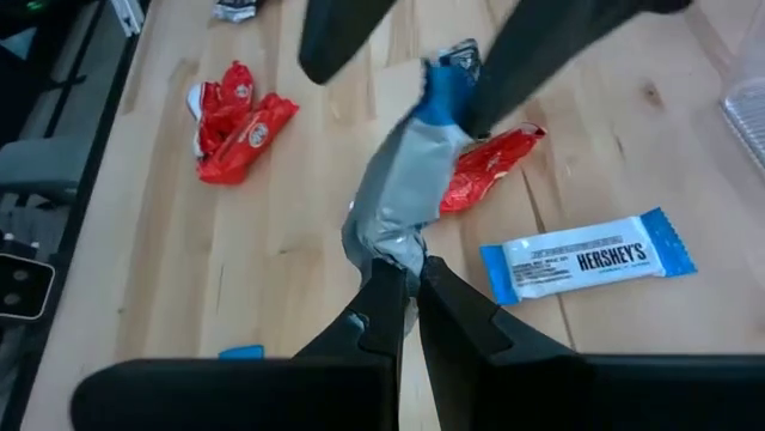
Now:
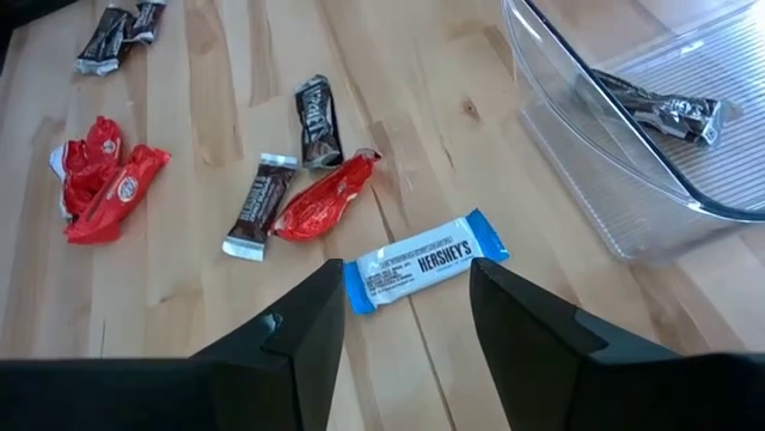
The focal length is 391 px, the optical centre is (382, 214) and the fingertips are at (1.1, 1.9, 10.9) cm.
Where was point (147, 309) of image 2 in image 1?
[266, 257]
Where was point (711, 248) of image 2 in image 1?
out of view
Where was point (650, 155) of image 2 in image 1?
out of view
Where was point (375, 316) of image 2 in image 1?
[516, 309]
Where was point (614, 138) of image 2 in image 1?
out of view
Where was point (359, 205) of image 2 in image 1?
[505, 184]
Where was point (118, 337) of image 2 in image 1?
[236, 280]
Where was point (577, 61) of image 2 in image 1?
out of view
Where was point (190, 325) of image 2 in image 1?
[308, 282]
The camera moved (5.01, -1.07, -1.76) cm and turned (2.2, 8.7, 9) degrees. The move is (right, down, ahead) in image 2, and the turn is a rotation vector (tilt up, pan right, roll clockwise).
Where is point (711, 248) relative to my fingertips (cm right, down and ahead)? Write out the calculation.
In image 1: out of view, so can't triangulate
Depth ≈ 20.1 cm
Right of the camera ≈ 17.2 cm
Down from the camera ≈ 1.8 cm
Offset = (right, down, depth) - fingertips = (17.2, 1.8, 20.1) - (1.1, 1.9, 10.9) = (16.1, -0.1, 9.2) cm
Would closing now pinch that exact spot? no
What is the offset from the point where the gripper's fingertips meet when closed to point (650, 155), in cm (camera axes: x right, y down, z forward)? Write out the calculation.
In image 1: out of view, so can't triangulate
Depth ≈ 12.7 cm
Right of the camera = (x - centre x) × depth / focal length = (650 - 382) × 12.7 / 391 = 8.7 cm
Down from the camera = (y - centre y) × depth / focal length = (155 - 214) × 12.7 / 391 = -1.9 cm
Offset = (right, down, depth) - fingertips = (8.7, -1.9, 12.7) - (1.1, 1.9, 10.9) = (7.6, -3.8, 1.8) cm
Would closing now pinch that exact spot? no
